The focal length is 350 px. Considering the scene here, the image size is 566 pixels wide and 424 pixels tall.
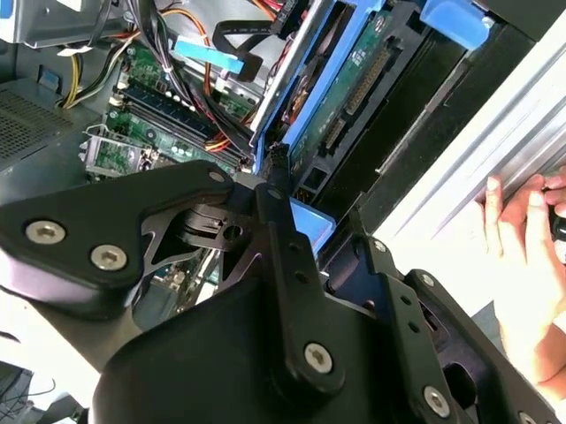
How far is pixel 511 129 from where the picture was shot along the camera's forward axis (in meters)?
0.36

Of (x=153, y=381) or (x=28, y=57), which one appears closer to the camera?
(x=153, y=381)

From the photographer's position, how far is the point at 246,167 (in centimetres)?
37.7

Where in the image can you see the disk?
[349, 88]

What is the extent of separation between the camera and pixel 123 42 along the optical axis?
0.33 m

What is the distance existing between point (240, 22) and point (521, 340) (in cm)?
50.8

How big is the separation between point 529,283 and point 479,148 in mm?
158

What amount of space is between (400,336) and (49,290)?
7.1 cm

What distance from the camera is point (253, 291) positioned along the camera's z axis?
0.260ft

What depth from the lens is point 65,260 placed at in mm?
61

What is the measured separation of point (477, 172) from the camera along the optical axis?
38.6 centimetres

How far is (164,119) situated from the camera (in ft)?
1.15

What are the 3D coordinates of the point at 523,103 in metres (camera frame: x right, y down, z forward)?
(0.240, -0.106, 0.344)

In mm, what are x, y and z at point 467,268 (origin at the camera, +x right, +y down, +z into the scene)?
(242, 75, 453)

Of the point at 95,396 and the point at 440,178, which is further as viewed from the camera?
the point at 440,178

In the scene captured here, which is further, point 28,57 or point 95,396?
point 28,57

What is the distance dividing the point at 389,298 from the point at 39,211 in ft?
0.27

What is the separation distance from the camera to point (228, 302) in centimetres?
7.3
